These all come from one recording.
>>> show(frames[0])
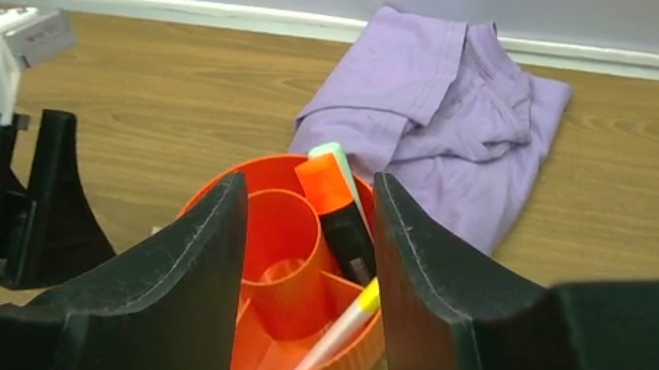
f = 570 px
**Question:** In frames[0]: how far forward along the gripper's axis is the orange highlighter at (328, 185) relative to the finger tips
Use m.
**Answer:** Close to 0.112 meters.

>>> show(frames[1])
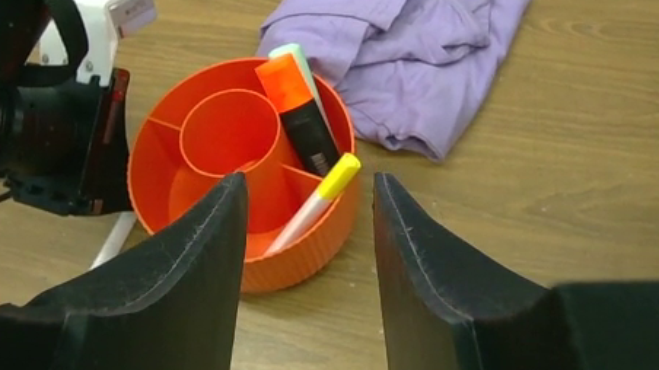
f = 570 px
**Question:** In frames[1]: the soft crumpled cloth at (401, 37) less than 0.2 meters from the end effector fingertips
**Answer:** No

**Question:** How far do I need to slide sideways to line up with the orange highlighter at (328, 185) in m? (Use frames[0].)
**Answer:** Approximately 0.005 meters right.

